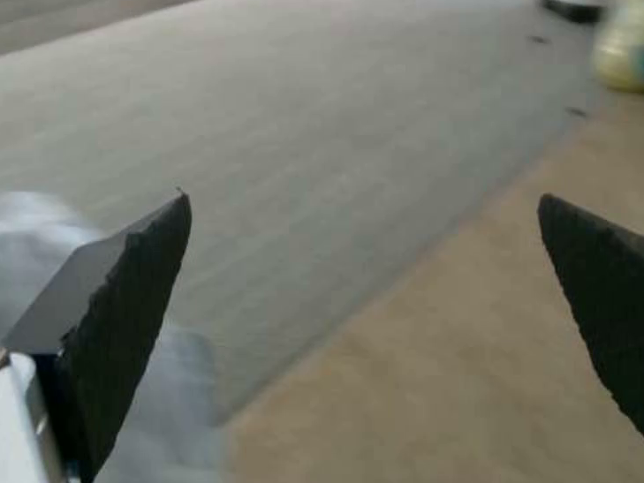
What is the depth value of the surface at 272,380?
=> roughly 64.5 cm
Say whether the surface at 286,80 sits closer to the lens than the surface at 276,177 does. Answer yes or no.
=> no
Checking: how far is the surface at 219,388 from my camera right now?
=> roughly 64.5 cm
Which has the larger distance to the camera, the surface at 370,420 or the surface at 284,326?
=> the surface at 284,326
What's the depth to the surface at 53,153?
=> roughly 123.5 cm
